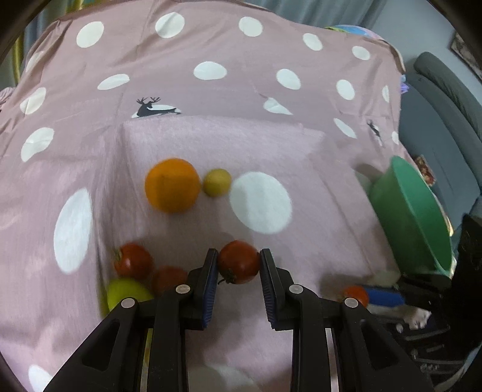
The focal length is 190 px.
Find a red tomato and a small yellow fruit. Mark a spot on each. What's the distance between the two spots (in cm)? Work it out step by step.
Red tomato: pixel (238, 265), depth: about 10.7 cm
Small yellow fruit: pixel (217, 182), depth: about 16.6 cm
Gap in the image plane: about 6.0 cm
Depth gap = 16.6 - 10.7 = 5.9 cm
Straight-line distance = sqrt(gap in the image plane^2 + depth gap^2) = sqrt(6.0^2 + 5.9^2) = 8.4 cm
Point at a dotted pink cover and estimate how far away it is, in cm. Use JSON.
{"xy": [211, 69], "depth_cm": 31.0}
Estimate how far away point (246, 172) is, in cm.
20.3
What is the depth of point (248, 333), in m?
0.122
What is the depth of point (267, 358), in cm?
11.2
